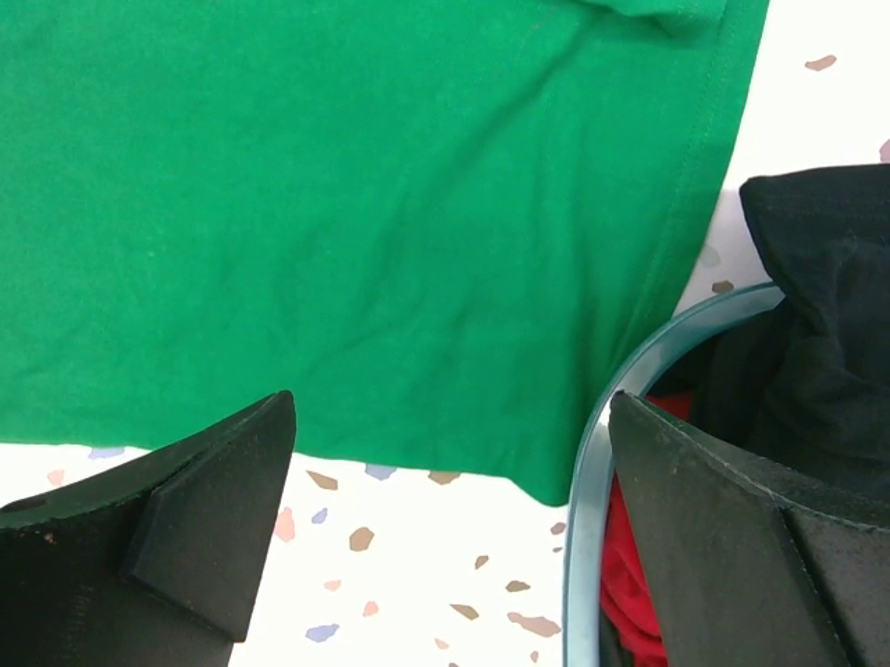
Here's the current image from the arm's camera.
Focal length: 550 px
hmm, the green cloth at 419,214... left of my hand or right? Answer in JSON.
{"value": "left"}
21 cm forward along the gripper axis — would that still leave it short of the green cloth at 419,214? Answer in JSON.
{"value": false}
